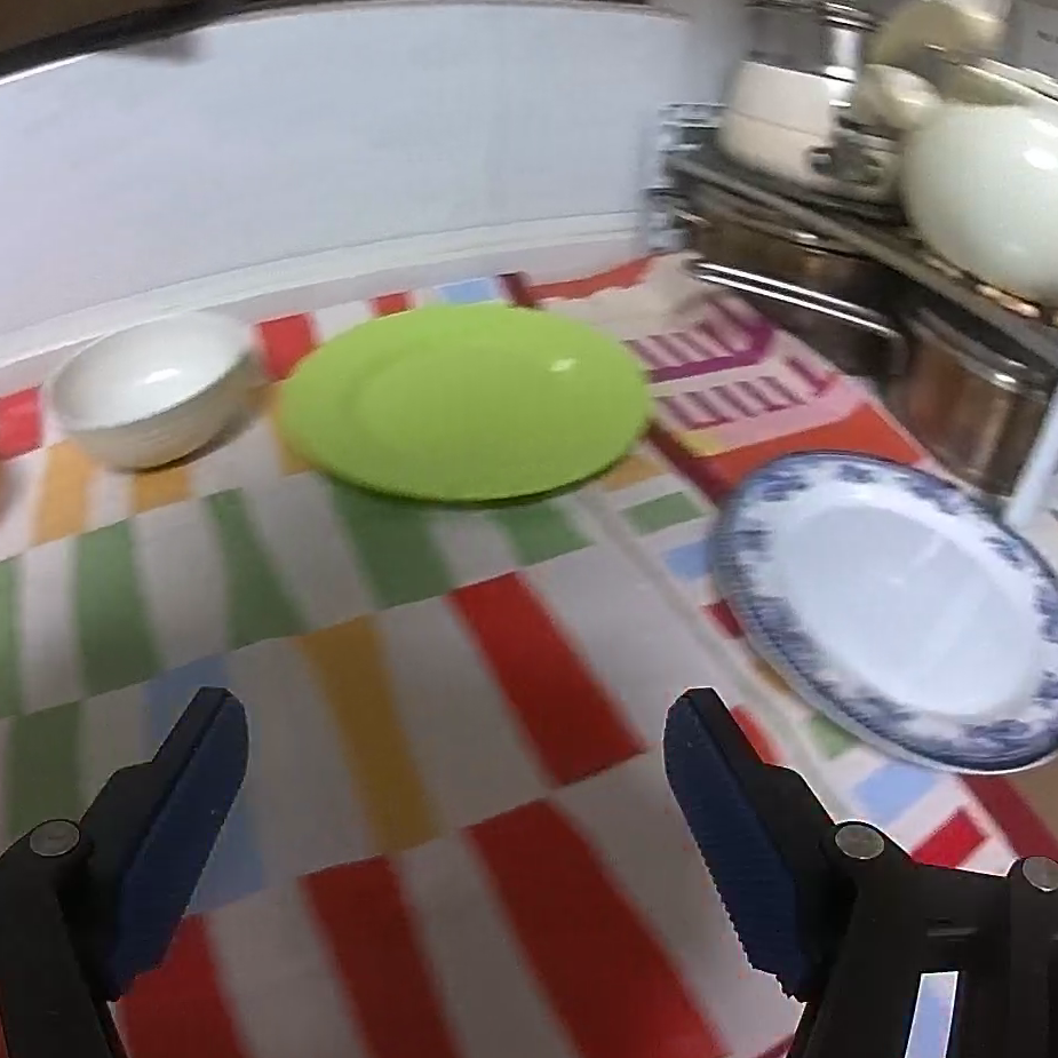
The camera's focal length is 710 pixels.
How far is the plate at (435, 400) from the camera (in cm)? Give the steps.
Physical size ~ 19.8 cm
Opposite edges: (280, 403), (647, 403)
Size in pixels = 647 - 280 = 367 px
Depth = focal length * physical size / size in pixels = 710 * 19.8 / 367 = 38.3 cm
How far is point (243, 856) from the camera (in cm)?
19.7
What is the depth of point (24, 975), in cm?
4.7
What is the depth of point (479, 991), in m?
0.164
